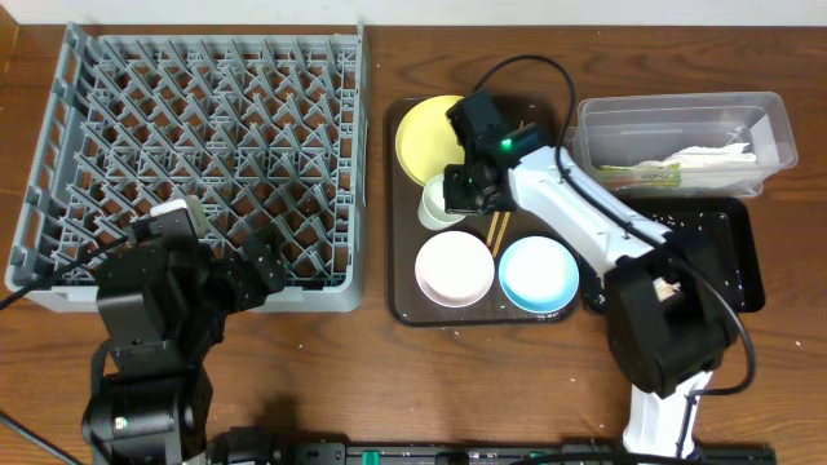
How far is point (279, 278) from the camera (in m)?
0.60
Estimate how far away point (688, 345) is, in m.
0.50
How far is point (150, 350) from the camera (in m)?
0.47
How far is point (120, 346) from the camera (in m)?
0.47
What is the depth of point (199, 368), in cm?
48.2
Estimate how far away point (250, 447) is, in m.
0.69
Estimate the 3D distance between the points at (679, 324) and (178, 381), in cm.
41.2
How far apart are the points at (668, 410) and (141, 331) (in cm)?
47.5
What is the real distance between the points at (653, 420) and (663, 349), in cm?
13.4
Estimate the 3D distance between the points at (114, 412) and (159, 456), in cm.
4.8
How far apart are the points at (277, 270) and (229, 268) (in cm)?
5.0
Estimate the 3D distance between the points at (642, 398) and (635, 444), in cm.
11.0
